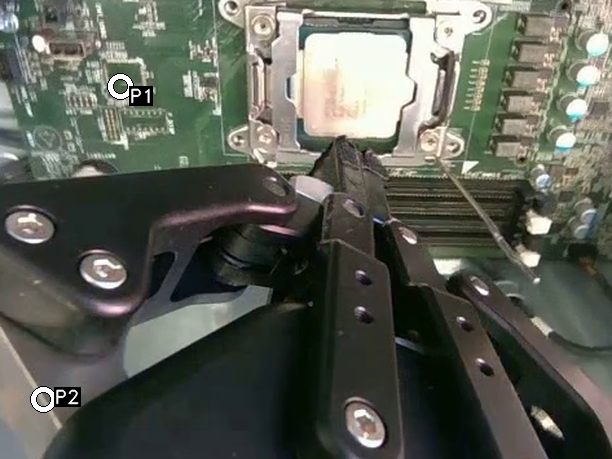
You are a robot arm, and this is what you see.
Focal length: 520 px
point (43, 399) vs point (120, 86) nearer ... point (43, 399)
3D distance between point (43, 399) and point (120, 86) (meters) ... 0.17
